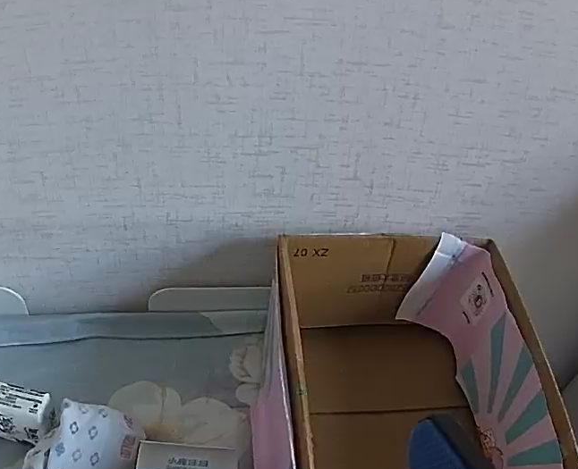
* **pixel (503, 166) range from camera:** 33.6 centimeters
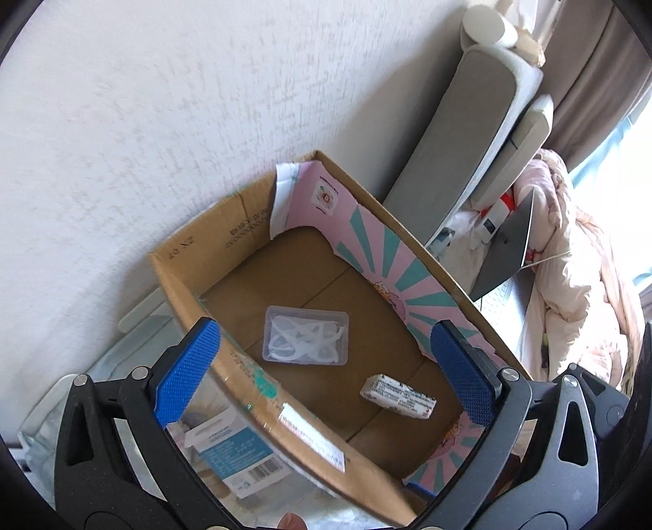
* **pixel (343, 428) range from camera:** 21.1 centimeters
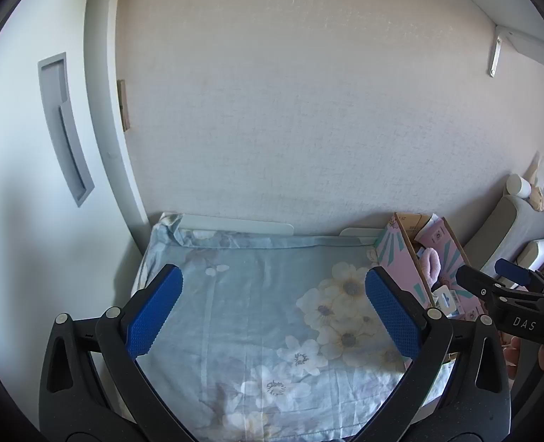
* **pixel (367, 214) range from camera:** 42.8 centimeters
